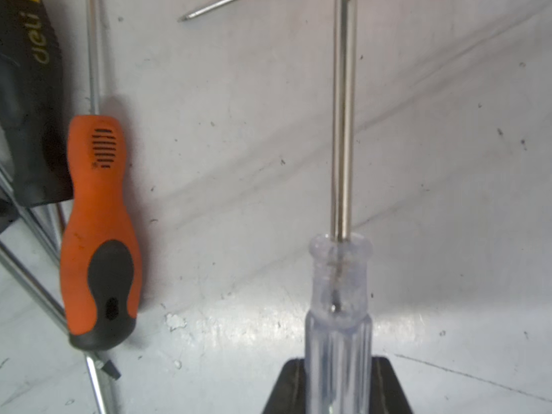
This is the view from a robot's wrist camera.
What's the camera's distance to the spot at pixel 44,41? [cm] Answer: about 14.3 centimetres
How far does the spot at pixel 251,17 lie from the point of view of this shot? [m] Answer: about 0.130 metres
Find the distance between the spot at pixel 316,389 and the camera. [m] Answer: about 0.081 metres
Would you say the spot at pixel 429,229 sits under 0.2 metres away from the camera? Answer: yep
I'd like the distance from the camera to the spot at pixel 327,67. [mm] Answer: about 125 millimetres
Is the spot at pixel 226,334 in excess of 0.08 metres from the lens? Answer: yep
